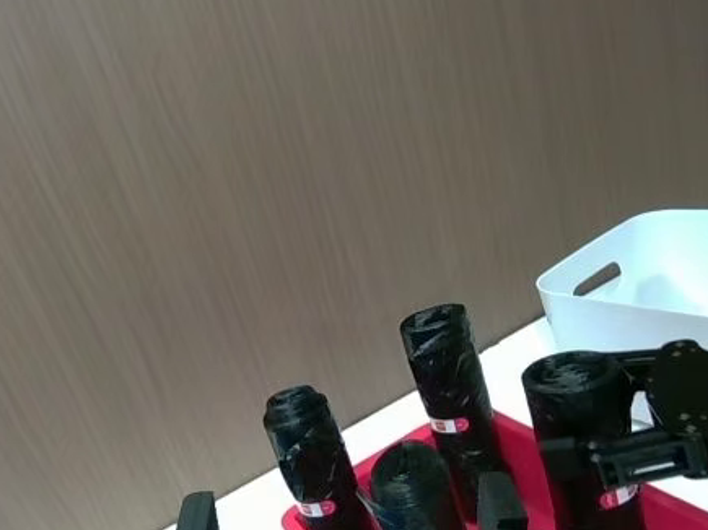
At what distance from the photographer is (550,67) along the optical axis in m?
0.703

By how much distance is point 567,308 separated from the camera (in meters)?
0.529

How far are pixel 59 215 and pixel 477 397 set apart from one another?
0.343 meters

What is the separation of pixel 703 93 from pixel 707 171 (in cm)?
9.9

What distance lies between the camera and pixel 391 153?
624 mm

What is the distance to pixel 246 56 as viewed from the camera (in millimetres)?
542

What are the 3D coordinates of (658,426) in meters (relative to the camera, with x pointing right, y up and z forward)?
(0.141, -0.076, 0.301)

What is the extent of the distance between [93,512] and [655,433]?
17.84 inches

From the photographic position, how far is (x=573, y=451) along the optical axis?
1.035ft

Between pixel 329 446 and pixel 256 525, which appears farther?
pixel 256 525

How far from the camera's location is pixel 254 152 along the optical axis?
55.8 cm

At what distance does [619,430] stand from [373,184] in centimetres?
35.4

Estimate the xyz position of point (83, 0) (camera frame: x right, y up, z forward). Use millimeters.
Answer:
(-202, 198, 476)

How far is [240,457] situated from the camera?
1.944ft

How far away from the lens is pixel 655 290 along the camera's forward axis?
0.655 meters

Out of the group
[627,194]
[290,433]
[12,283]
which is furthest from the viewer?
[627,194]

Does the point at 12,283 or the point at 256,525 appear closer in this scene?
the point at 12,283

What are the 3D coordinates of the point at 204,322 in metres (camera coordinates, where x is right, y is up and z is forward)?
(-0.132, -0.051, 0.557)

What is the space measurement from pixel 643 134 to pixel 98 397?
675 mm

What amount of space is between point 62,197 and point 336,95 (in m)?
0.253

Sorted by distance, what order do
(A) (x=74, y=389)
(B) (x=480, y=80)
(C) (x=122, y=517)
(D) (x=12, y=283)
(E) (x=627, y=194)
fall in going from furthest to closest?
(E) (x=627, y=194)
(B) (x=480, y=80)
(C) (x=122, y=517)
(A) (x=74, y=389)
(D) (x=12, y=283)

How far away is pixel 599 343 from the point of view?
0.520 m
